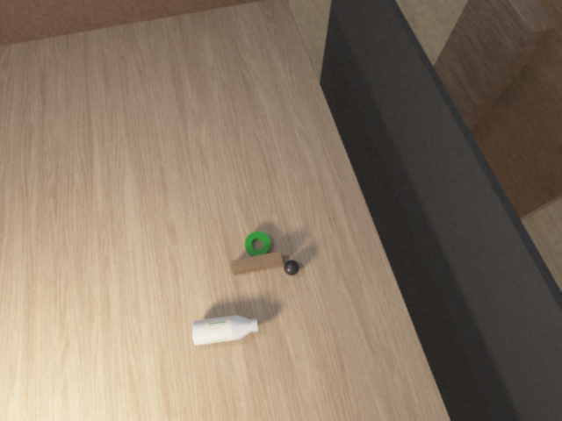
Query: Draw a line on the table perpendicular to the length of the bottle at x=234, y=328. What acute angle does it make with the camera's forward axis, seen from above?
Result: 7°
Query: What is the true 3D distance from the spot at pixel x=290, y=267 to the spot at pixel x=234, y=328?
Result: 19.1 cm
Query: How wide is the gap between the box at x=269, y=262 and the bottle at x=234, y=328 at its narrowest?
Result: 10.1 cm
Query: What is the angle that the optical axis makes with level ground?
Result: 67°
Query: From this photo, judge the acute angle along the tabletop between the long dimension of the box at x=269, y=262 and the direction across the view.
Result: 12°
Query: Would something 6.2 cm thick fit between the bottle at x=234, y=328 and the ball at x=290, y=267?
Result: yes
